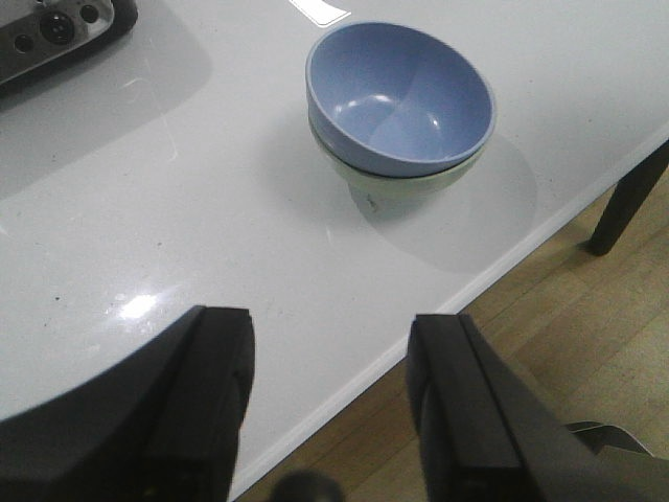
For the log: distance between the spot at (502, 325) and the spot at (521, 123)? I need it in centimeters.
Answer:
77.2 centimeters
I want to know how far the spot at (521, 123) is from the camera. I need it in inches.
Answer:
16.7 inches
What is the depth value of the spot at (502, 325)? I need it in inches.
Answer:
43.6 inches
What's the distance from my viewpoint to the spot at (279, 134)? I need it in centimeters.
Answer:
43.2 centimeters
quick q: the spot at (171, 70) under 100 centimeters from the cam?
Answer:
yes
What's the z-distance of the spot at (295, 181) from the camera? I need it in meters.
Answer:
0.406 meters
